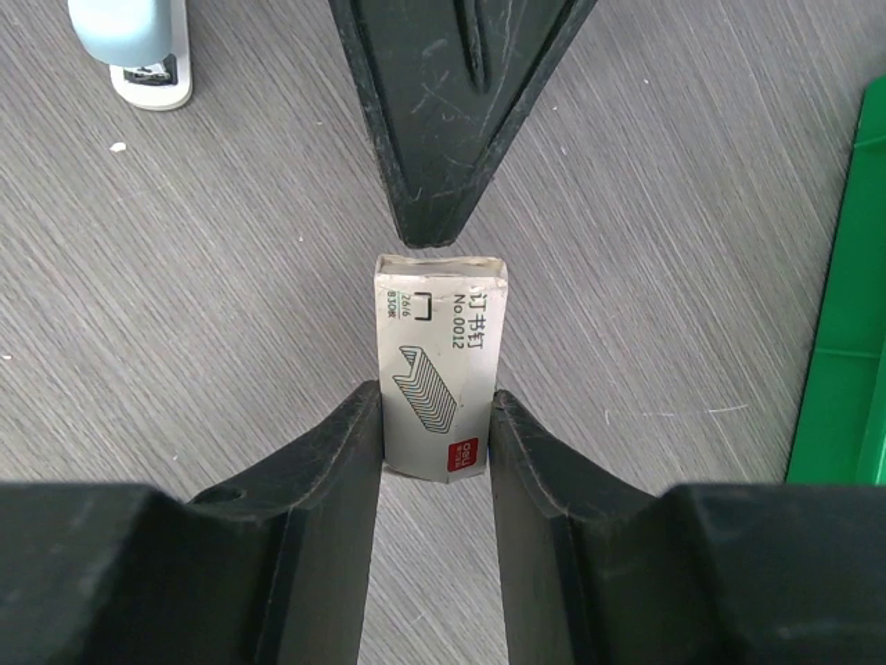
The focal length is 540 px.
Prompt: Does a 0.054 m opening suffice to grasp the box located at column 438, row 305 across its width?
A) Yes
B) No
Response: A)

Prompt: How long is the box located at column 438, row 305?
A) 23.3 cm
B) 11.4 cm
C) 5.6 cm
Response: C)

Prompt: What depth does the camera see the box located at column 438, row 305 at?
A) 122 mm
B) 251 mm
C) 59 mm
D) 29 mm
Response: A)

